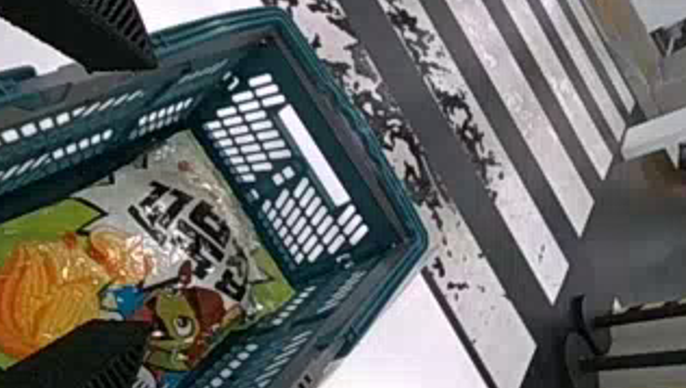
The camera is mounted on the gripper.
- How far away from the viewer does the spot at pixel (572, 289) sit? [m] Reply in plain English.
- Depth: 2.63 m.
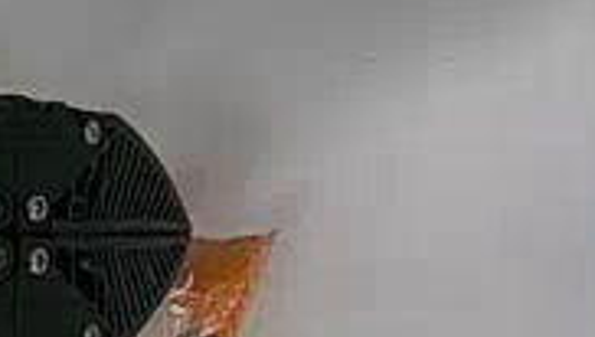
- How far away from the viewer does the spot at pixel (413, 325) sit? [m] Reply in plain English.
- Depth: 0.33 m.
